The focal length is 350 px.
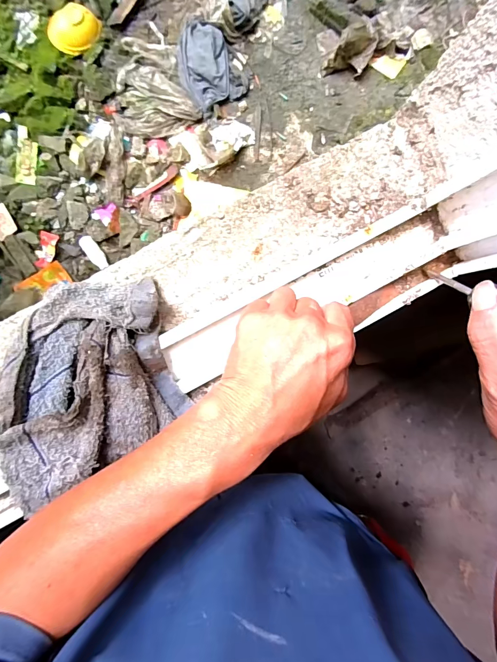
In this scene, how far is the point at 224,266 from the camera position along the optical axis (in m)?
0.339

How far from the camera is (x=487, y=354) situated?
8.38 inches

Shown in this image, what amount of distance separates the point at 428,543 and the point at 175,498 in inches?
62.78

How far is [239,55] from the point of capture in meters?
1.233

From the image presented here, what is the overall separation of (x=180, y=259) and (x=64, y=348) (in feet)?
0.424

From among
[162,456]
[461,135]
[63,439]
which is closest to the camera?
[162,456]

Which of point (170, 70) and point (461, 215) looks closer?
point (461, 215)

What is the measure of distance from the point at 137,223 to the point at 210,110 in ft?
1.552

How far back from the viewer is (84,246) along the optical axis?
1228mm

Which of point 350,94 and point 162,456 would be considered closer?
point 162,456

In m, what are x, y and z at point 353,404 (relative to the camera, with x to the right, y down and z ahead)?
(0.376, 0.265, 1.261)

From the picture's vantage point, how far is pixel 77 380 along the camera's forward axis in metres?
0.273

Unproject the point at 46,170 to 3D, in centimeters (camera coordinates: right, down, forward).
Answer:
(-67.8, -54.0, 118.1)

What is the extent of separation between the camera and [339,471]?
4.372 feet

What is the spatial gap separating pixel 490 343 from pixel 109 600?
0.953ft

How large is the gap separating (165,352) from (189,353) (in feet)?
0.073

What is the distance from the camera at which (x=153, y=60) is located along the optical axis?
120.6cm

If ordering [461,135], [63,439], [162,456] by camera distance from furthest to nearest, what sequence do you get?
1. [461,135]
2. [63,439]
3. [162,456]

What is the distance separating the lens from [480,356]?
21.7cm

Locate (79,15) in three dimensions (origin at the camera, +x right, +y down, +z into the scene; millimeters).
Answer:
(-567, -1062, 1183)

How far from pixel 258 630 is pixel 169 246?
0.993 ft

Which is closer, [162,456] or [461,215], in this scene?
[162,456]

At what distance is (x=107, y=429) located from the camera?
0.924 ft
